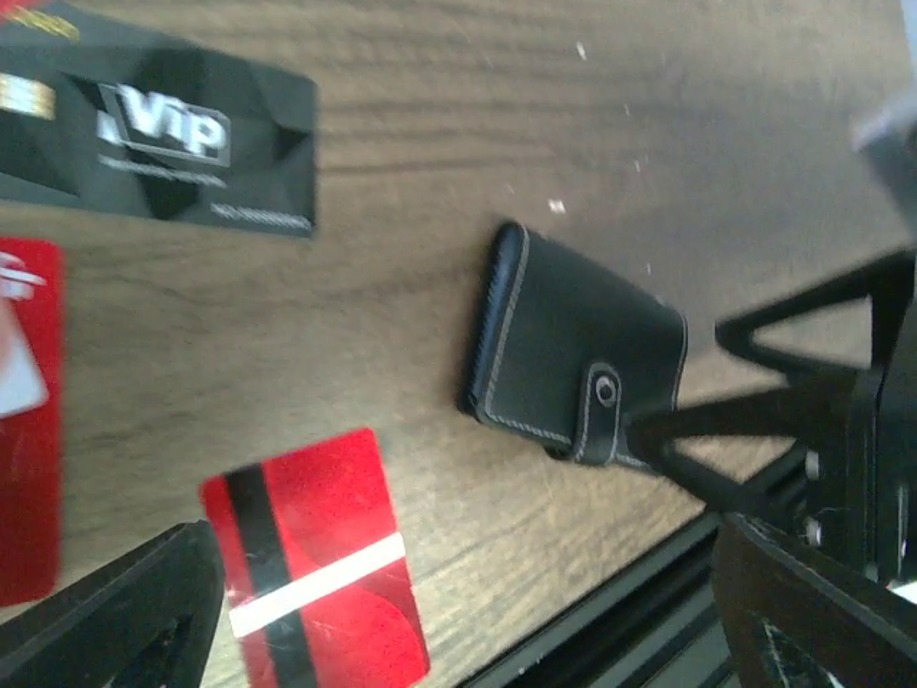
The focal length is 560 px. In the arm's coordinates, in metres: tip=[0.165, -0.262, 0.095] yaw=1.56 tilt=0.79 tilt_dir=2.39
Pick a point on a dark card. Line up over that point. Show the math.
Dark card: pixel (129, 121)
Spot straight below the gripper: (301, 496)
Error right in the image ≈ -0.050 m
Error up in the image ≈ 0.102 m
Image right, in the arm's axes = (cos(yaw), sin(yaw)) = (cos(1.56), sin(1.56)) = (0.011, 1.000)
Image up, in the arm's axes = (-sin(yaw), cos(yaw)) = (-1.000, 0.011)
Move = error right × image right + error up × image up = -0.050 × (0.011, 1.000) + 0.102 × (-1.000, 0.011) = (-0.103, -0.049) m
Target = tip + move = (0.165, -0.262) + (-0.103, -0.049) = (0.062, -0.311) m
Distance to move = √((-0.103)² + (-0.049)²) = 0.114 m
Lined up before the move (within 0.02 m)? 0.114 ≥ 0.02, so no
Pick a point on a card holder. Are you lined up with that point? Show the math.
Card holder: pixel (578, 351)
Spot straight below the gripper: (301, 496)
Error right in the image ≈ 0.098 m
Error up in the image ≈ 0.046 m
Image right, in the arm's axes = (cos(yaw), sin(yaw)) = (cos(1.56), sin(1.56)) = (0.011, 1.000)
Image up, in the arm's axes = (-sin(yaw), cos(yaw)) = (-1.000, 0.011)
Move = error right × image right + error up × image up = 0.098 × (0.011, 1.000) + 0.046 × (-1.000, 0.011) = (-0.045, 0.099) m
Target = tip + move = (0.165, -0.262) + (-0.045, 0.099) = (0.120, -0.163) m
Distance to move = √((-0.045)² + 0.099²) = 0.109 m
Lined up (within 0.02 m)? 0.109 ≥ 0.02, so no
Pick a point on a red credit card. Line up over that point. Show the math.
Red credit card: pixel (323, 615)
Spot straight below the gripper: (301, 496)
Error right in the image ≈ 0.007 m
Error up in the image ≈ -0.036 m
Image right, in the arm's axes = (cos(yaw), sin(yaw)) = (cos(1.56), sin(1.56)) = (0.011, 1.000)
Image up, in the arm's axes = (-sin(yaw), cos(yaw)) = (-1.000, 0.011)
Move = error right × image right + error up × image up = 0.007 × (0.011, 1.000) + (-0.036) × (-1.000, 0.011) = (0.036, 0.007) m
Target = tip + move = (0.165, -0.262) + (0.036, 0.007) = (0.201, -0.255) m
Distance to move = √(0.036² + 0.007²) = 0.037 m
Lined up before the move (within 0.02 m)? 0.037 ≥ 0.02, so no
